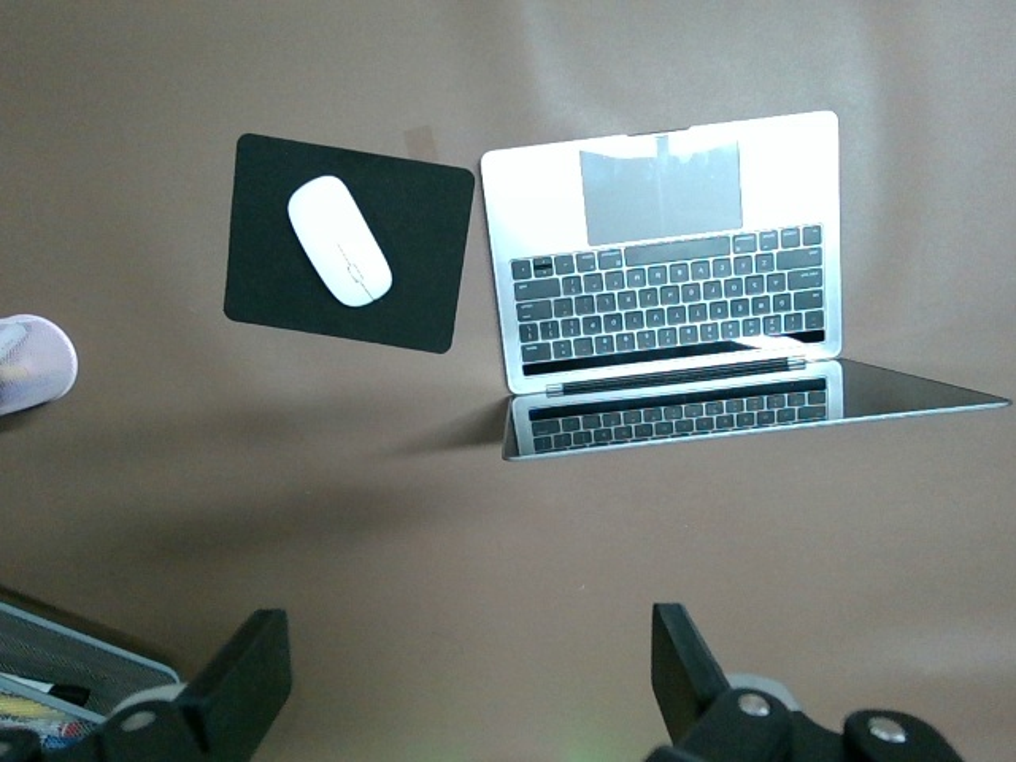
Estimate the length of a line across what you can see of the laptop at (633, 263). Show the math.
True span ≈ 30.2 cm
Edges: (495, 280), (839, 240)
Apparent span = √((839 − 495)² + (280 − 240)²) = 346 px
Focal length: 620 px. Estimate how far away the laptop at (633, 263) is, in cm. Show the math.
Distance from the camera = focal length × true span / apparent span = 620 × 30.2 / 346 = 54.1 cm
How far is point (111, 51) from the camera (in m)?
0.512
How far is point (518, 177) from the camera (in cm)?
52.3
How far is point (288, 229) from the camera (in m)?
0.538
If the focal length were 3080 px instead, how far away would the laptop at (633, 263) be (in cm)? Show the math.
Distance from the camera = focal length × true span / apparent span = 3080 × 30.2 / 346 = 268.8 cm
